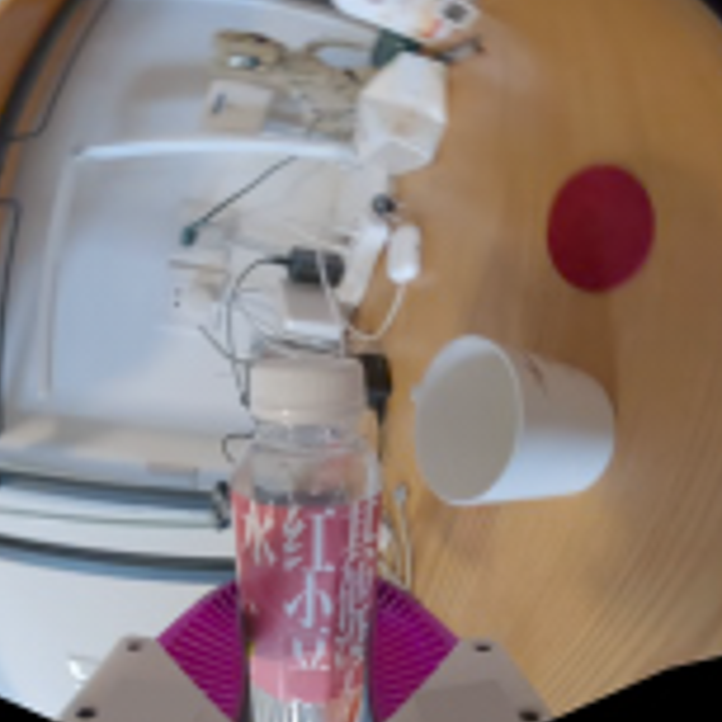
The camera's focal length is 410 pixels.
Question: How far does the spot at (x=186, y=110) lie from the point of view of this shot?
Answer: Around 46.5 centimetres.

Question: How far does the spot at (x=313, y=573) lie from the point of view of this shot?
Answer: Around 10.0 centimetres.

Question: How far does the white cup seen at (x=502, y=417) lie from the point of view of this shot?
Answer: Around 18.1 centimetres.

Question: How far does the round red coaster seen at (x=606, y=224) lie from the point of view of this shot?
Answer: Around 20.4 centimetres.

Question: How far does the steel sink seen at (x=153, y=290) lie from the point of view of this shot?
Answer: Around 49.6 centimetres.

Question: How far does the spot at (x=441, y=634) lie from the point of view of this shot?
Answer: Around 9.9 centimetres.

